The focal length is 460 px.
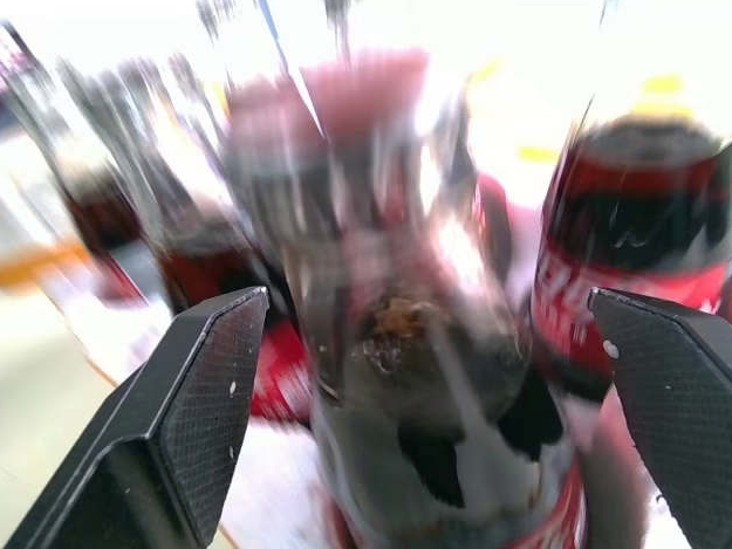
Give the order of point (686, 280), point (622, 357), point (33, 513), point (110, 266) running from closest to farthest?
point (33, 513), point (622, 357), point (686, 280), point (110, 266)

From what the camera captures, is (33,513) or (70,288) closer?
(33,513)

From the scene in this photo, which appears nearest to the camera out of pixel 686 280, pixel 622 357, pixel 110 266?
pixel 622 357

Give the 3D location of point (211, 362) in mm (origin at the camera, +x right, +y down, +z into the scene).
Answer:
(-24, 14, 72)

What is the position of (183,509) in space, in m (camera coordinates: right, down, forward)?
(-0.025, 0.032, 0.063)

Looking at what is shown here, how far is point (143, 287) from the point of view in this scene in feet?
0.590

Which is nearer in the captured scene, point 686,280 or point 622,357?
point 622,357

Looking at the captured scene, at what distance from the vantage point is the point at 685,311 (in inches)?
3.06

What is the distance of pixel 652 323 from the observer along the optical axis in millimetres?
80

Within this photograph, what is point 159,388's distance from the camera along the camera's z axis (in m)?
0.062

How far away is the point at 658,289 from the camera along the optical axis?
0.124 meters

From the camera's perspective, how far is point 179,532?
0.063 metres

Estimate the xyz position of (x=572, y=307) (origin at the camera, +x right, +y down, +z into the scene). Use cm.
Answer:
(5.9, 0.9, 13.2)

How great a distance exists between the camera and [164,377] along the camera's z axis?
0.064 metres

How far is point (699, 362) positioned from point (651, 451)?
2.0cm

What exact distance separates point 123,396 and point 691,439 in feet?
0.274

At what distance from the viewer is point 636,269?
127 mm

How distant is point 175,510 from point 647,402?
78mm

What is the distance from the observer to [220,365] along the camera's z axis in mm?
76

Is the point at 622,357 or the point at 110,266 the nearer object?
the point at 622,357

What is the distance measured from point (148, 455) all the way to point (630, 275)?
12.5 cm

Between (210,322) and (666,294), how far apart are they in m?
0.118

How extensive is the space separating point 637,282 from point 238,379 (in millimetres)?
108
